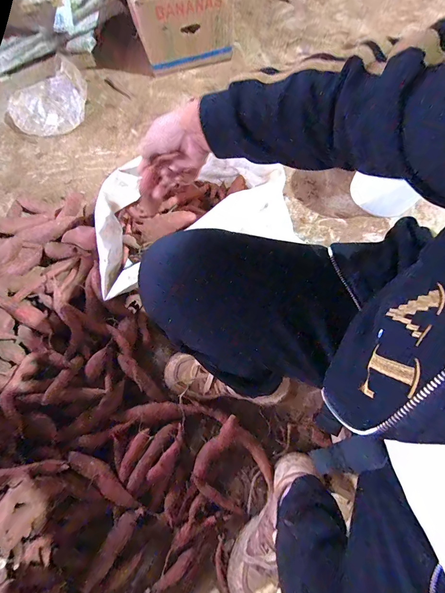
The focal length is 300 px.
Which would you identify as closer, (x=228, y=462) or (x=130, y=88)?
(x=228, y=462)

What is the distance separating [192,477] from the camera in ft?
1.938

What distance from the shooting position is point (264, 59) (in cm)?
112.0

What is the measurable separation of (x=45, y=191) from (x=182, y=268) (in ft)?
2.620

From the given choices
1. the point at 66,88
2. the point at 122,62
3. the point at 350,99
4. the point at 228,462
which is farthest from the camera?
the point at 122,62

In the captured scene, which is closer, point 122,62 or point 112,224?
point 112,224

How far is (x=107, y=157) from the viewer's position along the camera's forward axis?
0.919 m

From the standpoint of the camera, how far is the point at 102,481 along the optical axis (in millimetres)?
545

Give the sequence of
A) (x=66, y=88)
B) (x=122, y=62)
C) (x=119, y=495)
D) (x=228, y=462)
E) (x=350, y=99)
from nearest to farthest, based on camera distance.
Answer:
(x=350, y=99) → (x=119, y=495) → (x=228, y=462) → (x=66, y=88) → (x=122, y=62)

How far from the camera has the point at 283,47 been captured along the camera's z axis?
1.142 metres

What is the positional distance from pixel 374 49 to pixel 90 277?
63.3 centimetres

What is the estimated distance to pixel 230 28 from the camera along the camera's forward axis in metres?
1.012

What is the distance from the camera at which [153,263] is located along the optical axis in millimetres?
317

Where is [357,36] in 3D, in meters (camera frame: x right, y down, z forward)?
(0.518, -1.001, 1.162)

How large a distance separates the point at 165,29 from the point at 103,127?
1.216ft

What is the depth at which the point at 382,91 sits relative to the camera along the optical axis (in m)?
0.224

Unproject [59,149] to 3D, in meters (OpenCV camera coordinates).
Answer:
(-0.518, -0.467, 0.958)

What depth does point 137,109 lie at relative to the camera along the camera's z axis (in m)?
1.022

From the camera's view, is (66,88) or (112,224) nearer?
(112,224)

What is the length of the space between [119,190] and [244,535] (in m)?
0.689

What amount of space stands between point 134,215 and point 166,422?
18.99 inches

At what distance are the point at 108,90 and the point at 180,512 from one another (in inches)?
49.72

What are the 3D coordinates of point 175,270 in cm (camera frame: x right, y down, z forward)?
(-5.0, -2.8, 32.2)
